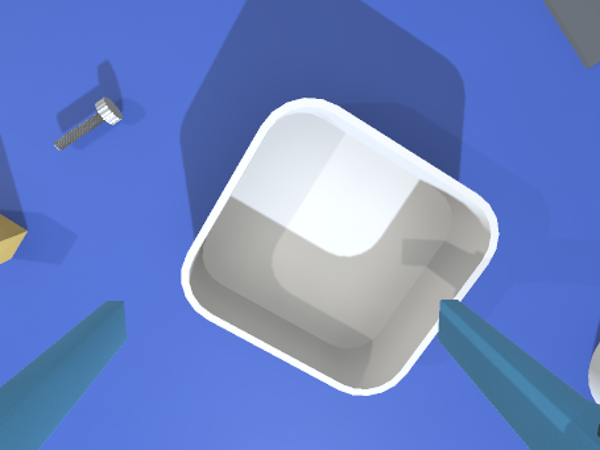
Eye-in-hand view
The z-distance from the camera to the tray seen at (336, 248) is two hundred eighteen millimetres.
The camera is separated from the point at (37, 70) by one hundred seventy-seven millimetres.
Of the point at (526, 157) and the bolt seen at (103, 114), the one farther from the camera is the point at (526, 157).
